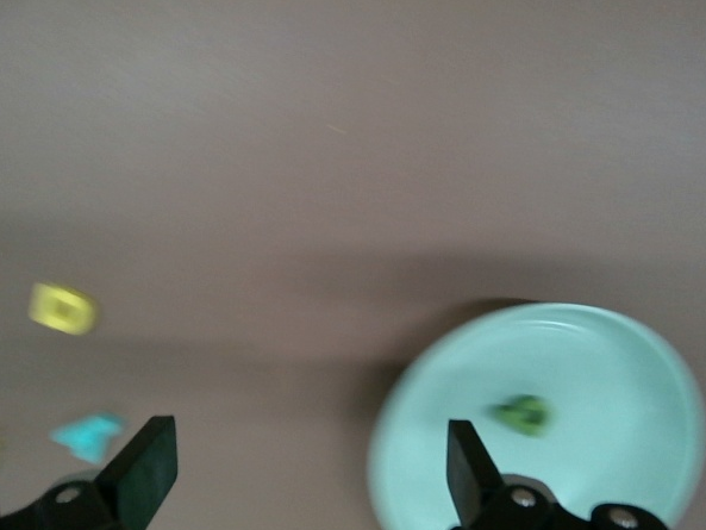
How do the point at (351, 145) and the point at (114, 515) compare, which is closer to the camera? Tell me briefly.
Answer:
The point at (114, 515) is closer.
how far is it the pale mint-green plate at pixel (630, 343) to the point at (351, 145)
Tell me briefly.
Answer:
My estimate is 8.1 inches.
The pale mint-green plate at pixel (630, 343) is how far from the camera? Tell me briefly.
Answer:
It's about 11.0 inches away.
Based on this photo, what's the distance between the point at (252, 207) and the point at (405, 527)? Tell me briefly.
Answer:
Looks like 8.7 inches.
From the point at (408, 373), how far is the point at (297, 42)? Tell me briefly.
Answer:
Close to 8.1 inches.
Pick the nearer of the point at (408, 373) and the point at (297, 42). Tell me briefly.
Answer:
The point at (297, 42) is closer.
What's the distance from my viewpoint to the point at (619, 120)? Tell me briefly.
Answer:
That's 10.5 inches.
What's the depth to the point at (252, 207)? Tell me briefly.
Answer:
Somewhere near 10.4 inches.
